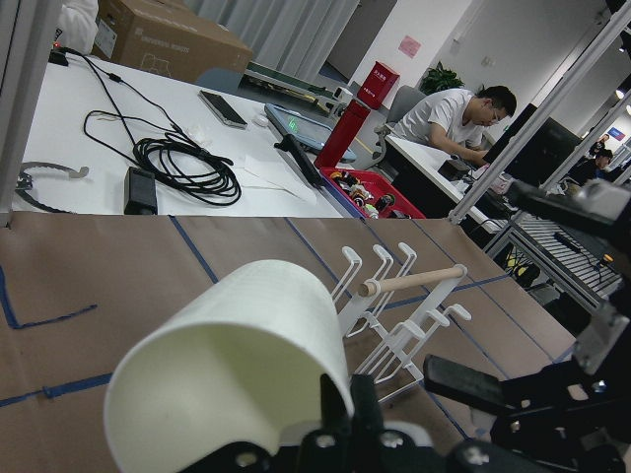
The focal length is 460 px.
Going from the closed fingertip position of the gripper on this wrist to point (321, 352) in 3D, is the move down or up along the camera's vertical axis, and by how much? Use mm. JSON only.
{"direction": "up", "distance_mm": 23}

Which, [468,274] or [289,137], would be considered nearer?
[468,274]

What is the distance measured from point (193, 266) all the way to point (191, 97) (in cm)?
80.7

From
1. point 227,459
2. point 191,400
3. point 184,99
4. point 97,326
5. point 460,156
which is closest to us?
point 227,459

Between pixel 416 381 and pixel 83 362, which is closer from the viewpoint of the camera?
pixel 83 362

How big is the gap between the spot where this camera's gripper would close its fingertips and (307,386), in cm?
4.2

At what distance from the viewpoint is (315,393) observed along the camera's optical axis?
0.641 feet

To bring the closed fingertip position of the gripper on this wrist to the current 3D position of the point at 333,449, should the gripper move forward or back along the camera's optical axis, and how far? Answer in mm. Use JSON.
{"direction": "back", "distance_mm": 50}

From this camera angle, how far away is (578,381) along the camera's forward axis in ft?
0.694

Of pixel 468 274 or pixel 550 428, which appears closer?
pixel 550 428

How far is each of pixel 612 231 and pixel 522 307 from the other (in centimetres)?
101.9

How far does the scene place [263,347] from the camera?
8.19 inches

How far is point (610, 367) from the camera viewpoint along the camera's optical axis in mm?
209

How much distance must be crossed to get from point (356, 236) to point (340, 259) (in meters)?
0.129

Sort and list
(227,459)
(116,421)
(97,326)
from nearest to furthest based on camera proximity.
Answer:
(227,459)
(116,421)
(97,326)

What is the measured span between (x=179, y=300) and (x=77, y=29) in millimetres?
1113

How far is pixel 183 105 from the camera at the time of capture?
1.197m

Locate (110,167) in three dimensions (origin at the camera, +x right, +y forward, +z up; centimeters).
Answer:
(-37.3, 82.3, 12.9)

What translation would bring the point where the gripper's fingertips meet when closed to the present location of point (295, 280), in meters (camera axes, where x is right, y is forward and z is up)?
(-0.022, 0.024, 0.041)

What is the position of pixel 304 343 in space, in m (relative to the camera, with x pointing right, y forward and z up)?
(-0.004, 0.132, -0.030)

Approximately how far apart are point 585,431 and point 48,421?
38.7cm

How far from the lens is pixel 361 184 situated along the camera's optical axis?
1326mm

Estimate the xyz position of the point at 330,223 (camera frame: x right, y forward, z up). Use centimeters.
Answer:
(2.7, 94.3, 3.2)

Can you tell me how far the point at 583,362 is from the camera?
20.7 cm

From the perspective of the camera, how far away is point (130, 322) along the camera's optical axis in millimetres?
492

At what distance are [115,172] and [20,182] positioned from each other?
18.8cm

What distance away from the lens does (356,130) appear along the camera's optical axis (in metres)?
1.312
